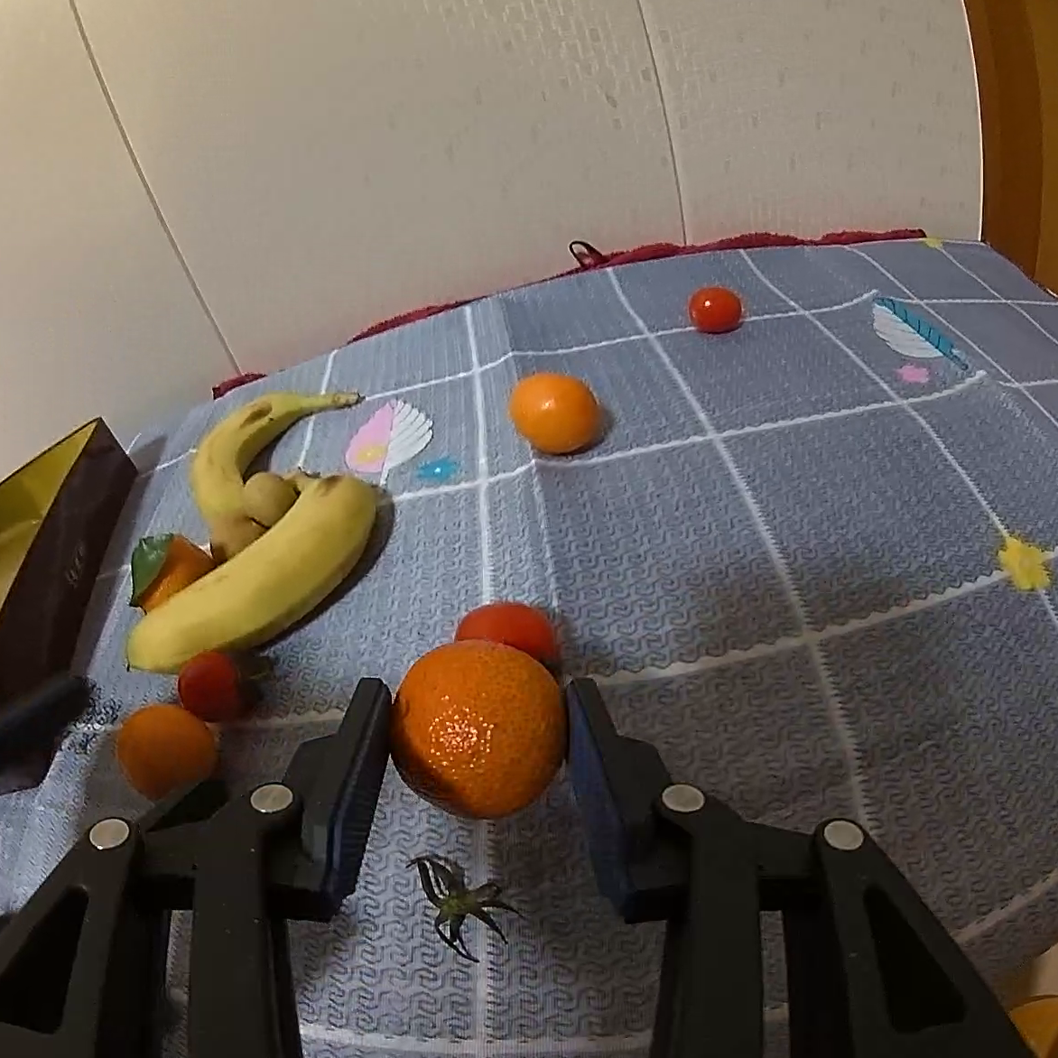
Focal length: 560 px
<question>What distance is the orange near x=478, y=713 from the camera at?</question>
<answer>I'd say 10.4 cm.</answer>
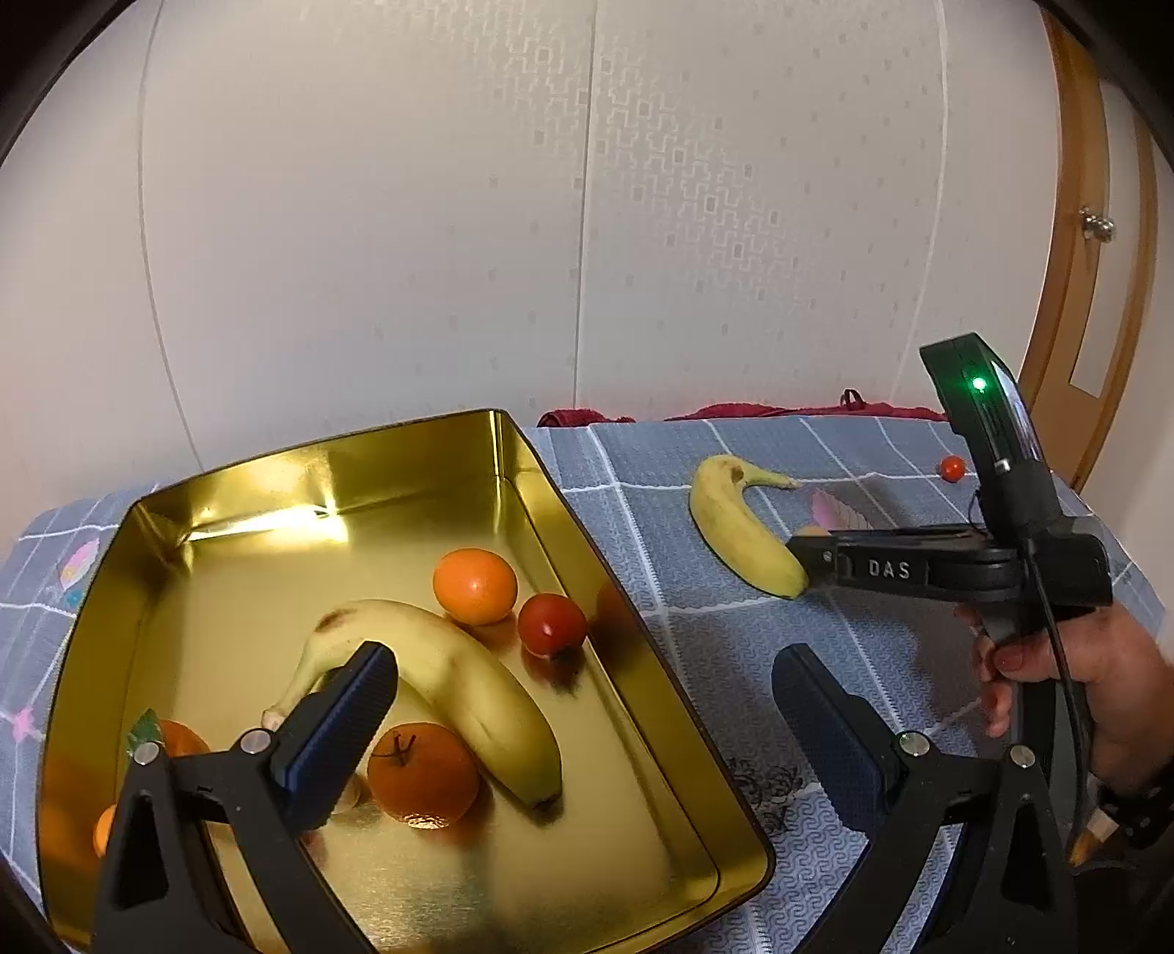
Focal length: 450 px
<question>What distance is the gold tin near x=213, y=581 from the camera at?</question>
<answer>I'd say 20.5 cm.</answer>
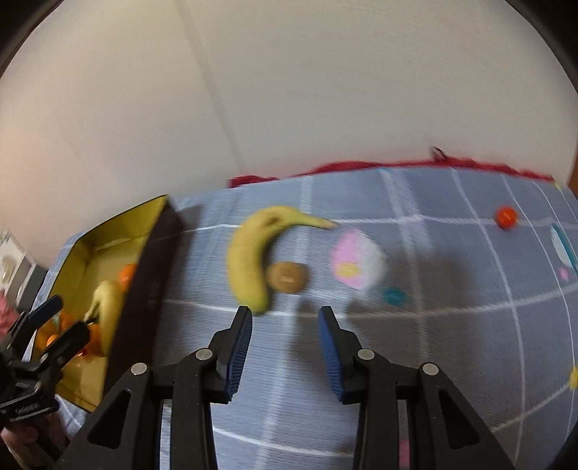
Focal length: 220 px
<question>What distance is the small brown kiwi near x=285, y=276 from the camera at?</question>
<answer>I'd say 17.5 cm.</answer>
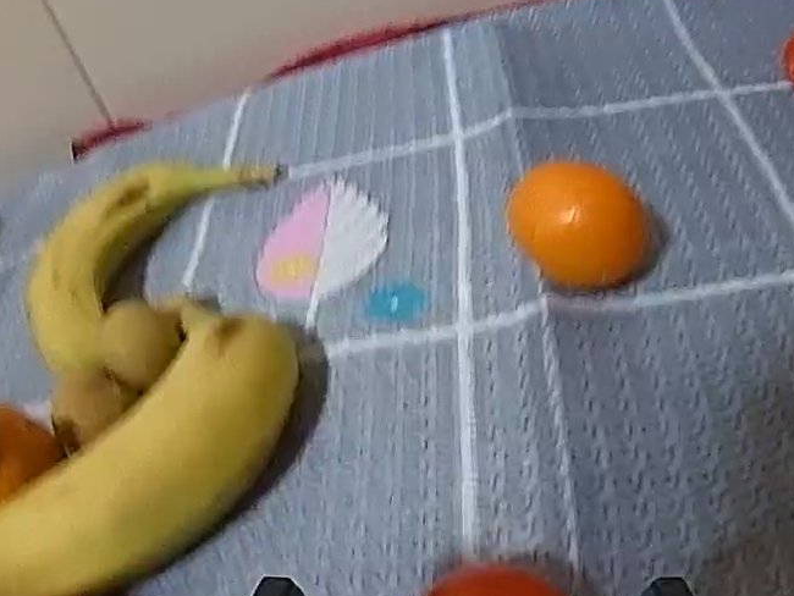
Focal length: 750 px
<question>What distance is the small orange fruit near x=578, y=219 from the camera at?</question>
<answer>I'd say 19.0 cm.</answer>
